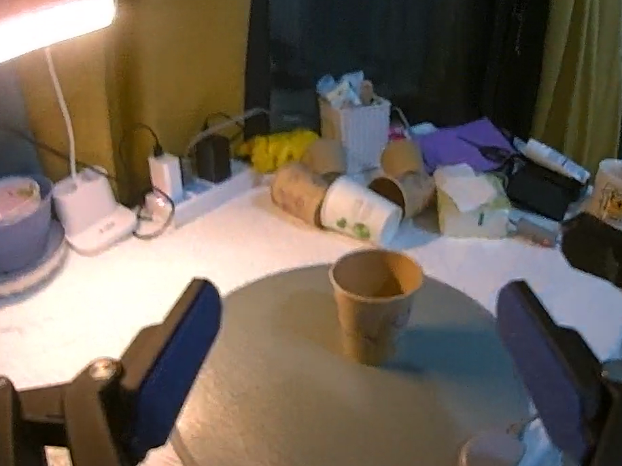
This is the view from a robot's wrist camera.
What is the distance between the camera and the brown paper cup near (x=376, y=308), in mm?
296 millimetres.
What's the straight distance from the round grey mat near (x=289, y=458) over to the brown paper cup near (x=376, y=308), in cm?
They're about 13.2 centimetres apart.
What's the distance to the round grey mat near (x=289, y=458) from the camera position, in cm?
24.6 centimetres.
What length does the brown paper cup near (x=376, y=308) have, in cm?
Best guess, 9.4 centimetres.
